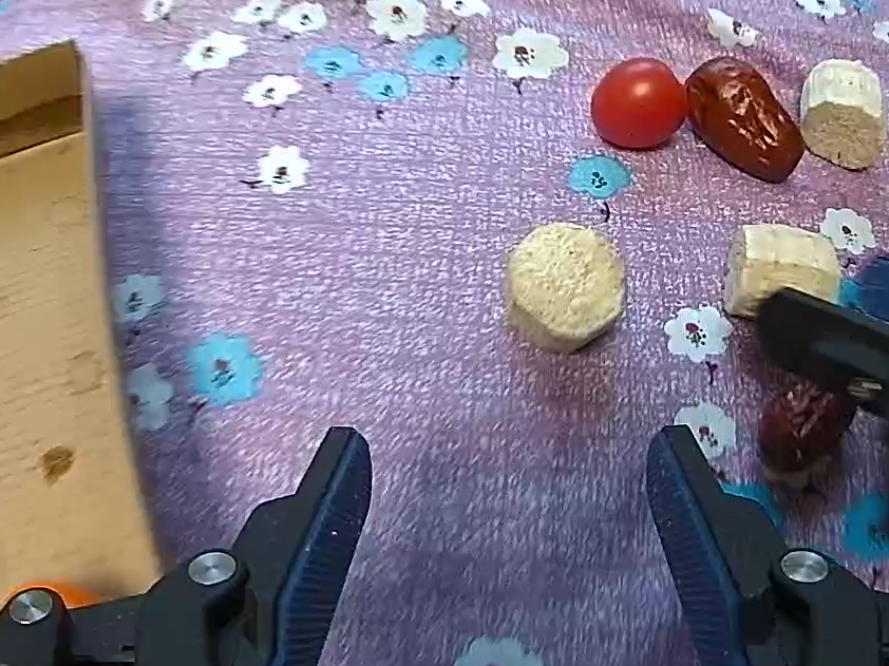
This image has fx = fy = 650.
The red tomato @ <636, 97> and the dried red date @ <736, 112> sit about 3.5 cm from each other.
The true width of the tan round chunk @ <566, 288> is 3.1 cm.
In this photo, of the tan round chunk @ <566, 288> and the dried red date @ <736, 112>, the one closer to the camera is the tan round chunk.
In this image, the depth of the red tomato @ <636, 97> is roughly 20.3 cm.
